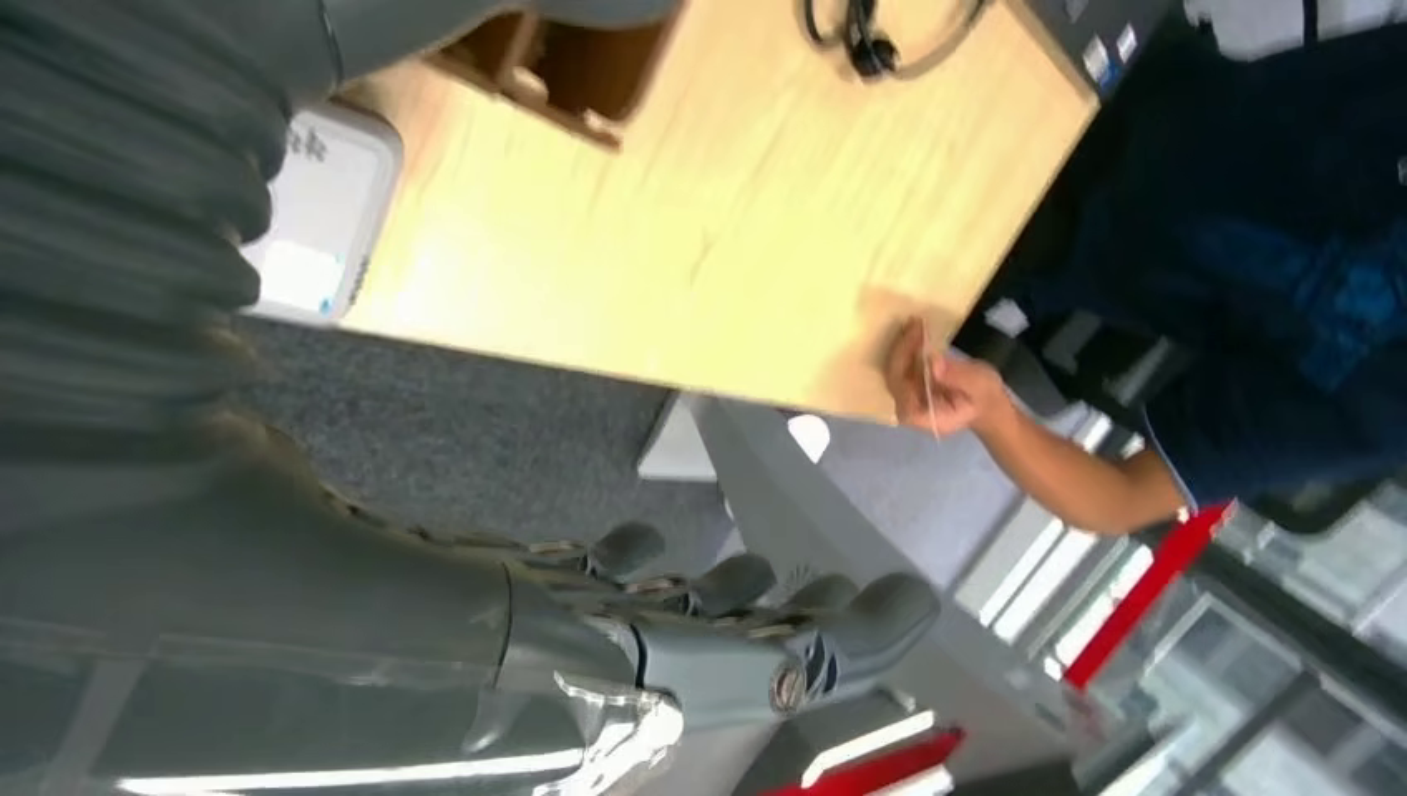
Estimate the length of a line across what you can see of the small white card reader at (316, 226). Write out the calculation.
Actual span ≈ 8.3 cm
Edges: (283, 316), (360, 110)
Apparent span = √((360 - 283)² + (316 - 110)²) = 220 px
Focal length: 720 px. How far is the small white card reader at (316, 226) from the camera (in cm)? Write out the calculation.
Distance = focal length × actual span / apparent span = 720 × 8.3 / 220 = 27.2 cm
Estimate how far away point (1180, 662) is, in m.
2.694
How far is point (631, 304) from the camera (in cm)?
40.0
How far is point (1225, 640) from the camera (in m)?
2.611
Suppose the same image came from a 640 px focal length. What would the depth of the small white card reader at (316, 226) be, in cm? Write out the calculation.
Distance = focal length × actual span / apparent span = 640 × 8.3 / 220 = 24.1 cm
